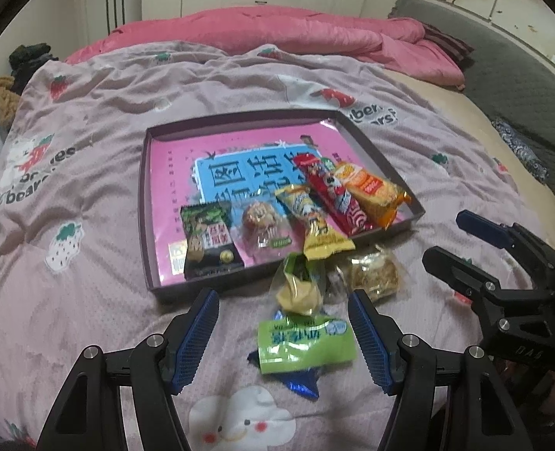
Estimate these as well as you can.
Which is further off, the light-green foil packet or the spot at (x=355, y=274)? the spot at (x=355, y=274)
